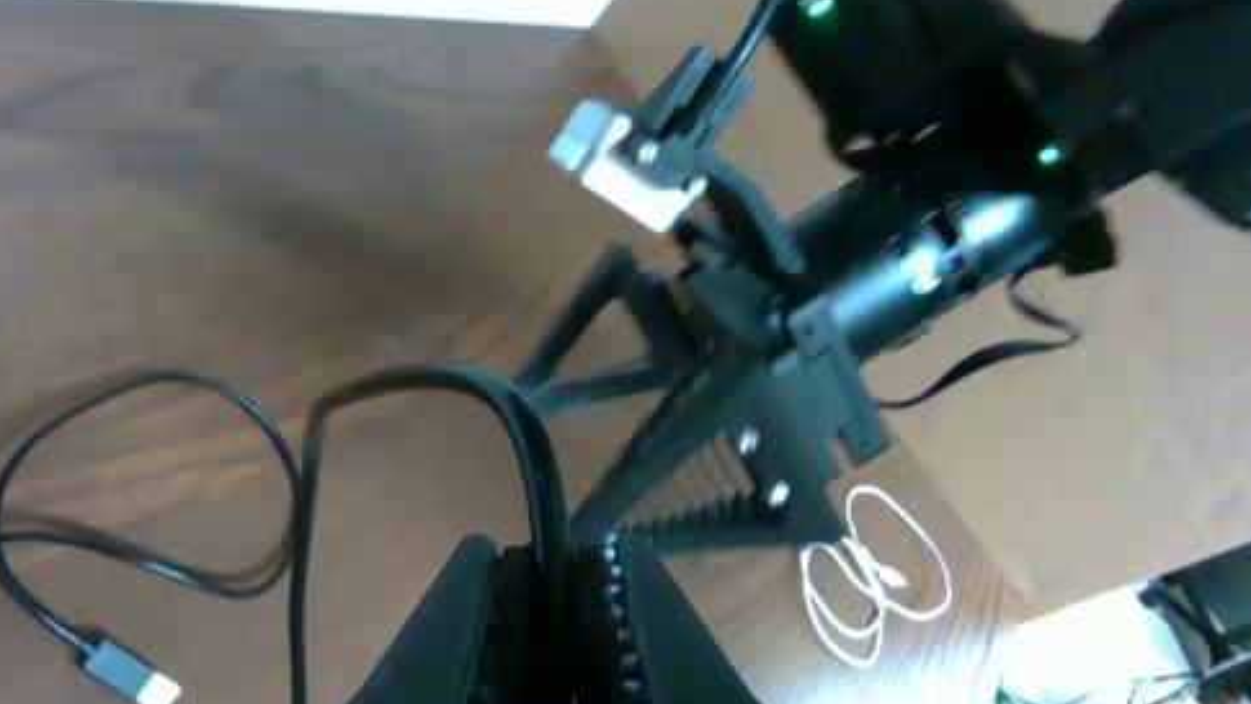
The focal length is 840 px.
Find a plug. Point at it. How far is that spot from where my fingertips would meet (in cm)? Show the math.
Where the fingertips would meet: at (547, 581), depth ≈ 9.5 cm
Plug: at (122, 671), depth ≈ 34.7 cm
Ahead = object depth − fingertip depth = 34.7 − 9.5 = 25.2 cm
Right of the fingertips ≈ -18.0 cm
Down from the fingertips ≈ 12.8 cm
Straight-line distance = √(ahead² + right² + down²) = √(25.2² + (-18.0)² + 12.8²) = 33.5 cm
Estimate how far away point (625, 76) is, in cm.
101.9
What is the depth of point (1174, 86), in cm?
22.4
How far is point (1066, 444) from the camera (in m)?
0.809
